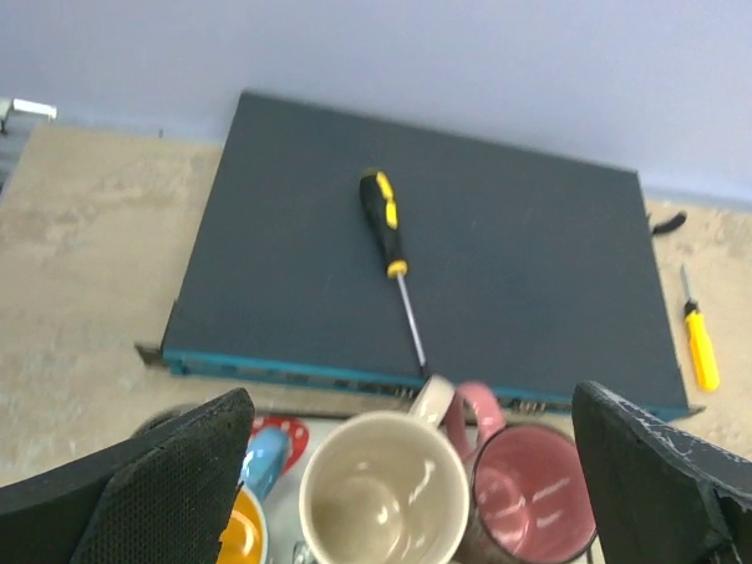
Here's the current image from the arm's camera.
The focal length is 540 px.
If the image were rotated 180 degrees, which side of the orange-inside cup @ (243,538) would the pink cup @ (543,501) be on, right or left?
left
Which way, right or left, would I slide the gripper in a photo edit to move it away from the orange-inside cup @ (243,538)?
right
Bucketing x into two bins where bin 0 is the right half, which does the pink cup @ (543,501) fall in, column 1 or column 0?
column 0
